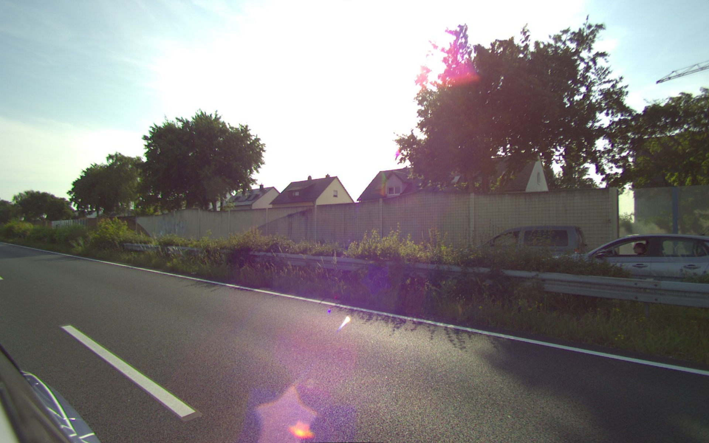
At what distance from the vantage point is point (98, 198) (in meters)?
71.6

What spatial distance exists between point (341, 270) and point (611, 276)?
5348mm

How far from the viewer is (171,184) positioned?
46931 mm

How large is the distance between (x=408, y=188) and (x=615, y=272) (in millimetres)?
42620

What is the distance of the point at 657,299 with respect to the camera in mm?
5023

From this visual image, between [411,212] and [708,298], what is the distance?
17150mm

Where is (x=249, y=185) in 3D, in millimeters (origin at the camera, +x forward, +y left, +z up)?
(48622, 13105, 4414)

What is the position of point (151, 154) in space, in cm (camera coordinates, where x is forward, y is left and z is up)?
(4499, 2416, 781)

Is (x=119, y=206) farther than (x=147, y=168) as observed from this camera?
Yes

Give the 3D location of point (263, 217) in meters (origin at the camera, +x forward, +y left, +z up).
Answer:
(31.54, 7.31, 0.26)

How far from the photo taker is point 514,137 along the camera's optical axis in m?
21.7

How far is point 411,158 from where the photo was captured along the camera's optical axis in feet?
76.8

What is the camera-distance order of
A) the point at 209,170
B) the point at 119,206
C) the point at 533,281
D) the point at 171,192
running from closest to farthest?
the point at 533,281, the point at 209,170, the point at 171,192, the point at 119,206

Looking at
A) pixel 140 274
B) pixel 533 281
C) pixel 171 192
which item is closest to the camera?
pixel 533 281

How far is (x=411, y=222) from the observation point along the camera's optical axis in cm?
2179

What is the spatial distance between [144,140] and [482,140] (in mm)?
40497

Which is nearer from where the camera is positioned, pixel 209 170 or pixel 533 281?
pixel 533 281

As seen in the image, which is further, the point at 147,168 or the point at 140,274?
the point at 147,168

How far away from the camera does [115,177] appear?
69.4 metres

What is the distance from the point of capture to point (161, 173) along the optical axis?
147 ft

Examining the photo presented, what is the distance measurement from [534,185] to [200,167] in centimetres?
3882

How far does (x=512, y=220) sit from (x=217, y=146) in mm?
36146

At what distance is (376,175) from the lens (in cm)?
5469
